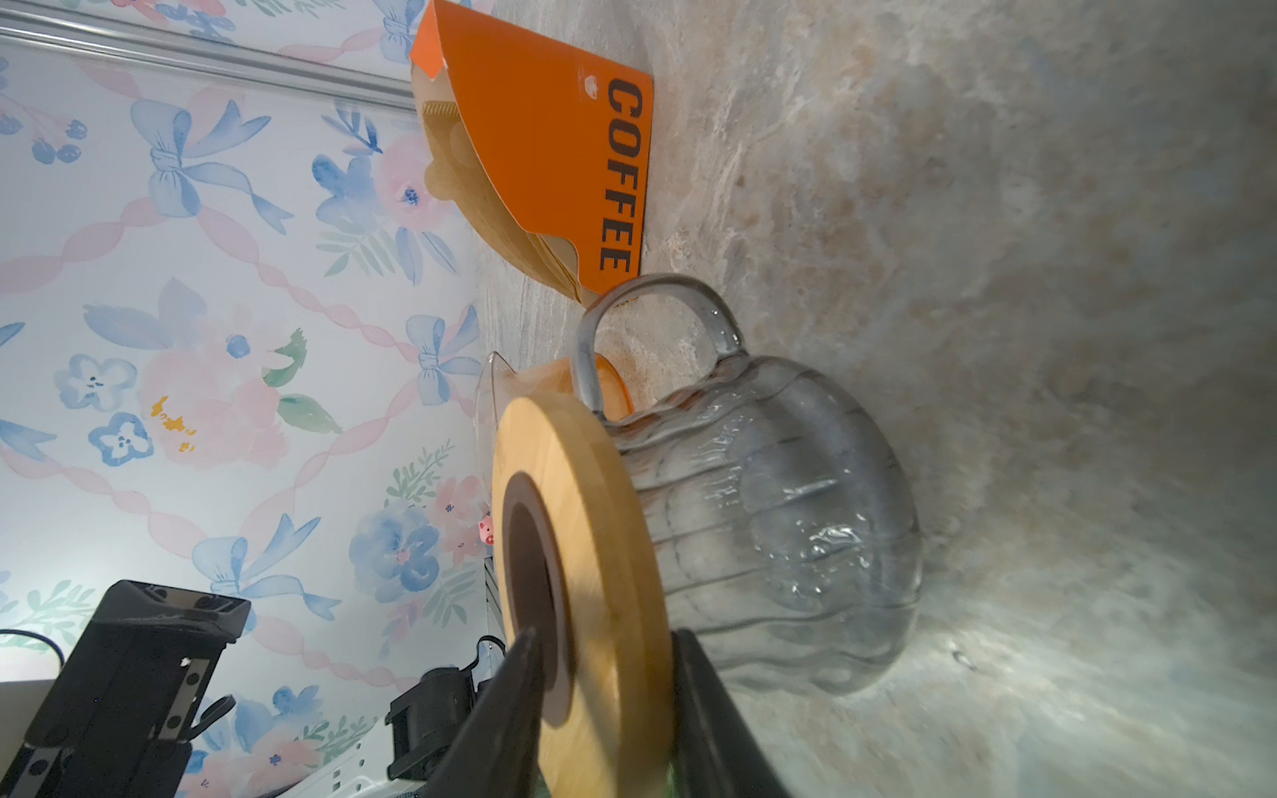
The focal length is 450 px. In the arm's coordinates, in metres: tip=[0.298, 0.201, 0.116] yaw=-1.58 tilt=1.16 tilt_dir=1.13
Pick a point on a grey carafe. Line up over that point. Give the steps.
Grey carafe: at (773, 517)
Going straight down, the gripper lands at: (742, 608)
Error right in the image ≈ -0.001 m
Error up in the image ≈ 0.019 m
Image right, in the arm's axes = (cos(yaw), sin(yaw)) = (cos(-1.58), sin(-1.58)) = (-0.009, -1.000)
Image up, in the arm's axes = (-sin(yaw), cos(yaw)) = (1.000, -0.009)
Move = error right * image right + error up * image up = -0.001 * (-0.009, -1.000) + 0.019 * (1.000, -0.009) = (0.019, 0.001) m
New position = tip + move = (0.298, 0.201) + (0.019, 0.001) = (0.317, 0.202) m
Distance to move = sqrt(0.019^2 + 0.001^2) = 0.019 m
Lined up before moving (within 0.02 m)? 0.019 < 0.02, so yes
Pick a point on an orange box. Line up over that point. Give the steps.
Orange box: at (553, 138)
Going straight down, the gripper lands at: (742, 608)
Error right in the image ≈ -0.125 m
Error up in the image ≈ 0.157 m
Image right, in the arm's axes = (cos(yaw), sin(yaw)) = (cos(-1.58), sin(-1.58)) = (-0.009, -1.000)
Image up, in the arm's axes = (-sin(yaw), cos(yaw)) = (1.000, -0.009)
Move = error right * image right + error up * image up = -0.125 * (-0.009, -1.000) + 0.157 * (1.000, -0.009) = (0.158, 0.124) m
New position = tip + move = (0.298, 0.201) + (0.158, 0.124) = (0.456, 0.325) m
Distance to move = sqrt(0.158^2 + 0.124^2) = 0.201 m
Lined up before moving (within 0.02 m)? 0.201 >= 0.02, so no
